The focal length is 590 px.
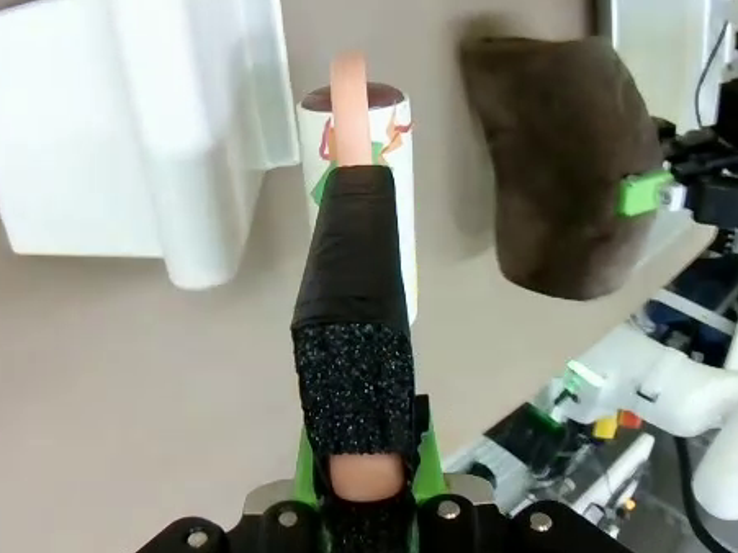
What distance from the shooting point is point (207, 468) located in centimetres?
35.6

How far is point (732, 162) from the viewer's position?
33.7 cm

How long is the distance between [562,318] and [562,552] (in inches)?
19.80

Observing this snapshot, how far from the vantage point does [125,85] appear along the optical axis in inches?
6.56

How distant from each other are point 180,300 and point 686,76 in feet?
1.881

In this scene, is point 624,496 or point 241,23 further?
point 624,496

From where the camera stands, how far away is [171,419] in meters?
0.324

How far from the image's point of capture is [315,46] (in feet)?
0.953

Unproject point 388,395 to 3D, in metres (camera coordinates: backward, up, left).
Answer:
(-0.097, -0.020, -0.003)

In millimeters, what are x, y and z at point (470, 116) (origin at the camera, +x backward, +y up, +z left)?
(-381, 105, -68)

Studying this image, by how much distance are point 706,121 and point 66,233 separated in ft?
2.299

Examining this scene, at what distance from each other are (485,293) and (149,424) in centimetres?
27.3

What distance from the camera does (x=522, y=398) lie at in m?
0.583

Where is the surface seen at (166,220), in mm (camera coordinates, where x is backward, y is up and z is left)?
(-191, 19, 68)

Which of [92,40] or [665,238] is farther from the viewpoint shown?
[665,238]

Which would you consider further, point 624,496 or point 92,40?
point 624,496

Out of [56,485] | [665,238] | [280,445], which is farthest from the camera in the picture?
[665,238]

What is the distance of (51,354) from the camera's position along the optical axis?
263 millimetres

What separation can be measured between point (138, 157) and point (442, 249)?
25.8 cm

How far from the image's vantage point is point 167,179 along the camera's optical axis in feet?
0.595

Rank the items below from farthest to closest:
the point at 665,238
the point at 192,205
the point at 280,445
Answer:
the point at 665,238, the point at 280,445, the point at 192,205

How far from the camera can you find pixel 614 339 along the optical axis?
85.2cm

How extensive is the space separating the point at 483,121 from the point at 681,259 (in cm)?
51.9
